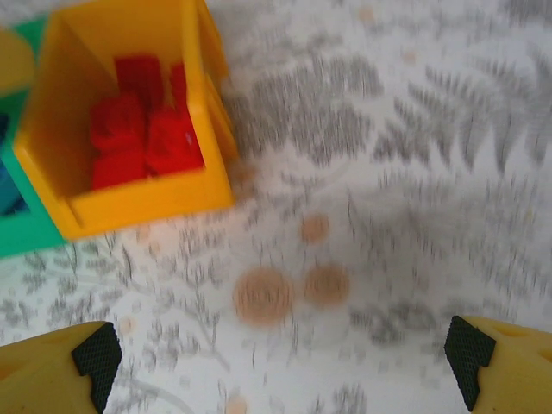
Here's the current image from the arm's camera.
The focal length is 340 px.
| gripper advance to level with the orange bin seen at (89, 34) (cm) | 23.9 |
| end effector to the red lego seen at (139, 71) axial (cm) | 23.9 |
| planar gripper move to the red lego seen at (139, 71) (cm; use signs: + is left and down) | (+11.8, -5.6) |
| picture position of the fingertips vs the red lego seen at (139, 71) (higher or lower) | lower |
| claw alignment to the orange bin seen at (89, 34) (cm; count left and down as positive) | (+15.4, -8.5) |
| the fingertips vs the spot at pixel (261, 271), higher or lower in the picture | lower |
